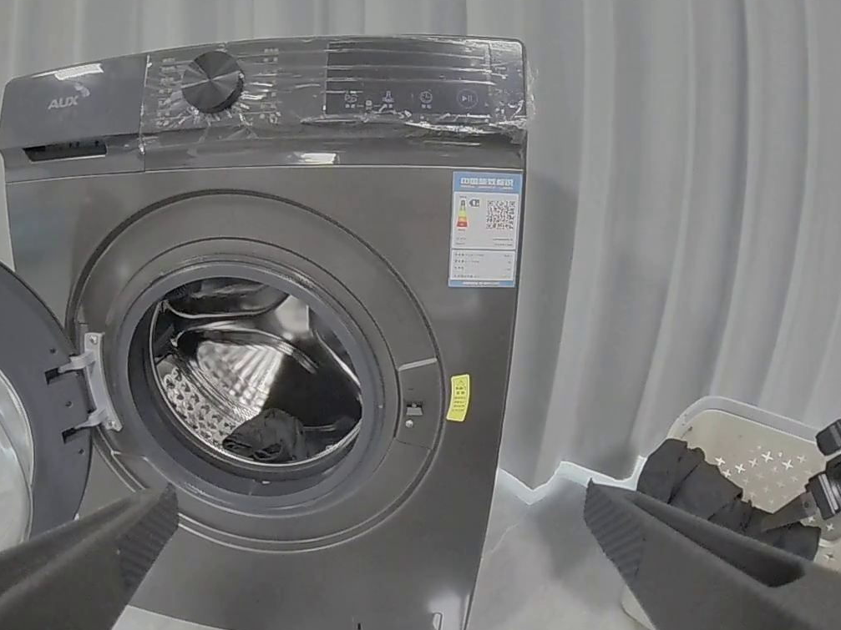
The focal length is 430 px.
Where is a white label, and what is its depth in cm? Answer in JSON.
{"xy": [486, 201], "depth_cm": 39.7}
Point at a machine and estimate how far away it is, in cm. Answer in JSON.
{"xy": [241, 174], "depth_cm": 40.2}
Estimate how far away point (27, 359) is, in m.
0.383
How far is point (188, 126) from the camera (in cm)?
38.5
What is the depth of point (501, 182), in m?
0.392
